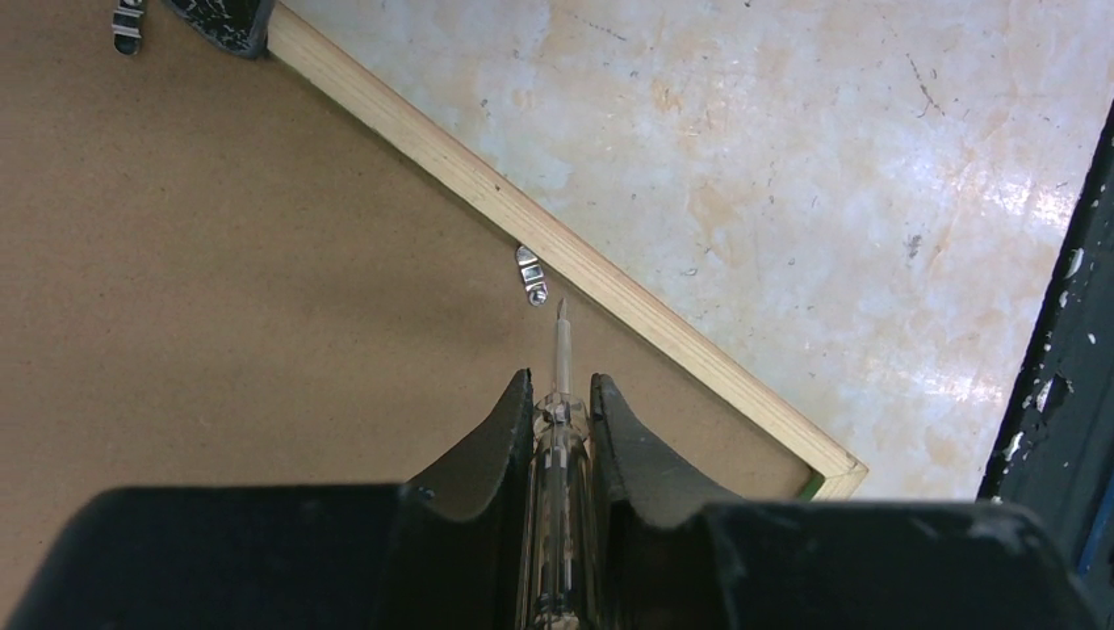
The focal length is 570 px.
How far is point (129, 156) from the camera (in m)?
0.19
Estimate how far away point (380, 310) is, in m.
0.21
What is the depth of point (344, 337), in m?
0.21
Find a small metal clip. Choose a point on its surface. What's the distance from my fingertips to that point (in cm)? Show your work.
Where the fingertips would meet: at (566, 388), depth ≈ 14.9 cm
Small metal clip: at (531, 272), depth ≈ 22.0 cm
Ahead = object depth - fingertip depth = 22.0 - 14.9 = 7.1 cm
Right of the fingertips ≈ -1.3 cm
Down from the fingertips ≈ -3.6 cm
Distance = √(ahead² + right² + down²) = √(7.1² + (-1.3)² + (-3.6)²) = 8.1 cm
